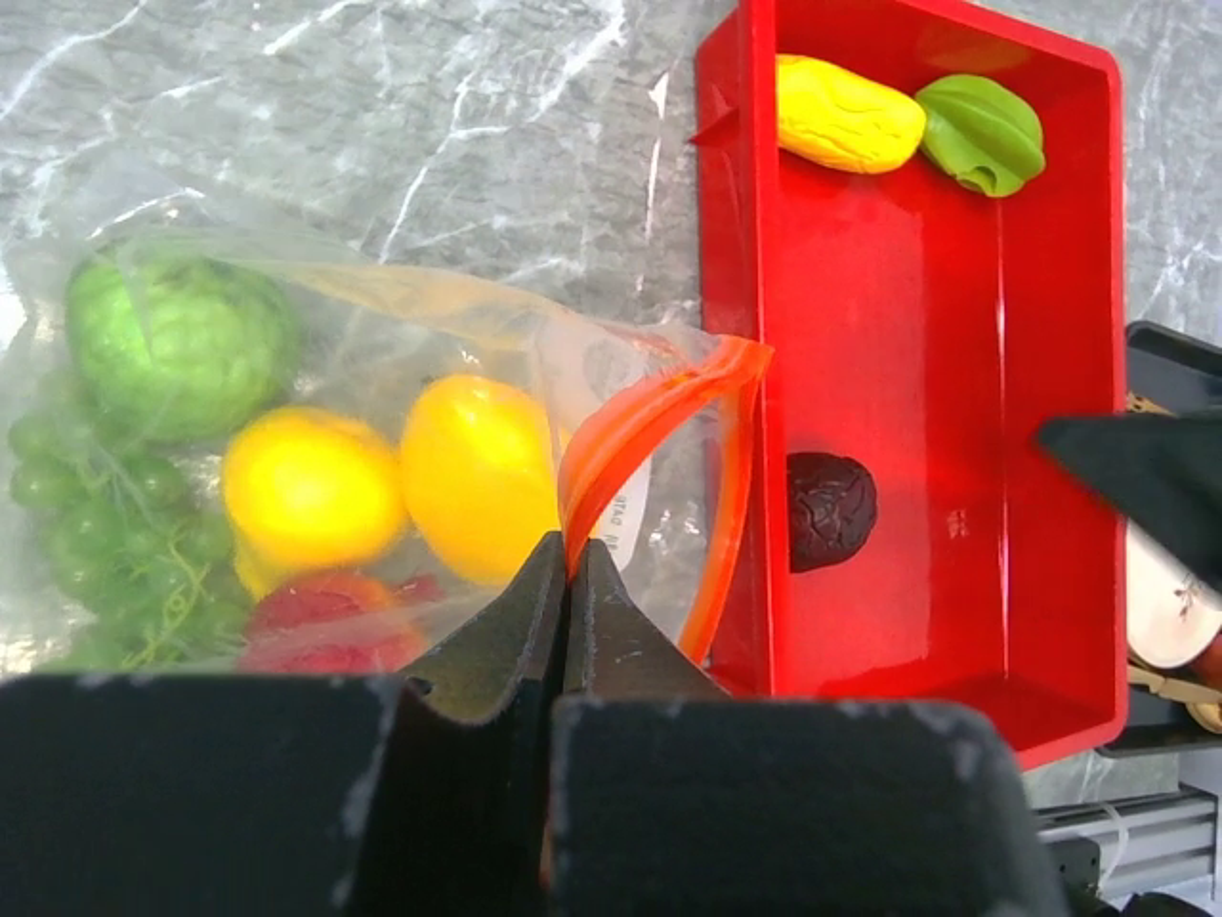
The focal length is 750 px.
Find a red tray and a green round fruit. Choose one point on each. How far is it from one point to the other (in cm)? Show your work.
Red tray: pixel (936, 316), depth ~ 49.9 cm
Green round fruit: pixel (184, 344), depth ~ 24.7 cm
Difference across the image ~ 36.7 cm
Depth difference = 49.9 - 24.7 = 25.2 cm
Straight-line distance = sqrt(difference across the image**2 + depth difference**2) = sqrt(36.7**2 + 25.2**2) = 44.5 cm
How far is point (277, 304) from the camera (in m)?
0.282
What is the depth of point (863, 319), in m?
0.471
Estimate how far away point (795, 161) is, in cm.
44.4
